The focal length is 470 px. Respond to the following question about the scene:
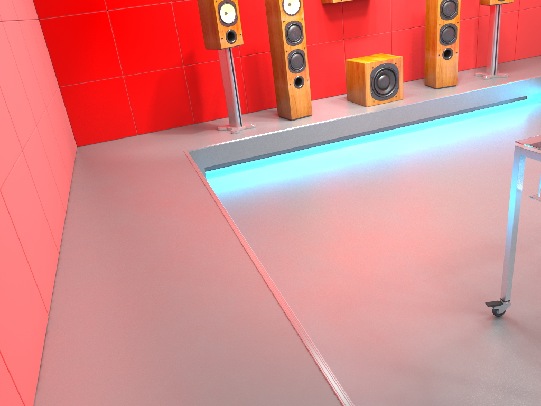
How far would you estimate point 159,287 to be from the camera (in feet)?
5.88

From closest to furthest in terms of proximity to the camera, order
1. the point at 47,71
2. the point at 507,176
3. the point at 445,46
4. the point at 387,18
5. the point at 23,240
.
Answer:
the point at 23,240, the point at 507,176, the point at 47,71, the point at 445,46, the point at 387,18

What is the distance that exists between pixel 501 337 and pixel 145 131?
3.22 meters

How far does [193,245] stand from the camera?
2.07 m

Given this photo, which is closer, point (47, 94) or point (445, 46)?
point (47, 94)

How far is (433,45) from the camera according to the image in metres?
4.14

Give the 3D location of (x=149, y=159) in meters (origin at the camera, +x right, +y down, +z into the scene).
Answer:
(-0.86, -0.31, 3.33)

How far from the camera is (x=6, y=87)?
1938mm

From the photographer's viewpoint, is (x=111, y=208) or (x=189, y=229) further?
(x=111, y=208)

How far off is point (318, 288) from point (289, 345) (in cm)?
70

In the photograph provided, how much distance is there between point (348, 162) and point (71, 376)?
2.55m

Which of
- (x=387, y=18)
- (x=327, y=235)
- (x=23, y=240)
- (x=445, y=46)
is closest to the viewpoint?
(x=23, y=240)

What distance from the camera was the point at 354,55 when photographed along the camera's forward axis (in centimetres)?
441

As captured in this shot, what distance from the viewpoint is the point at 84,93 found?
12.4 ft

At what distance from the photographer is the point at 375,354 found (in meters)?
1.68

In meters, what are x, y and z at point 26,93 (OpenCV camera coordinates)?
(-1.21, -0.54, 2.32)

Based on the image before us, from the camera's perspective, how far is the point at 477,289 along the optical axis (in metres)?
1.94

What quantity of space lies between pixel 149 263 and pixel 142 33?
2.46m

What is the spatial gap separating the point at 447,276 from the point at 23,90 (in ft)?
7.11

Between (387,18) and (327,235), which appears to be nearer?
(327,235)

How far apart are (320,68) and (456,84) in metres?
1.23

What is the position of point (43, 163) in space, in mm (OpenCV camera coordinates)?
(-1117, -196, 2302)

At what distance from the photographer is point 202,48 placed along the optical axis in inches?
155
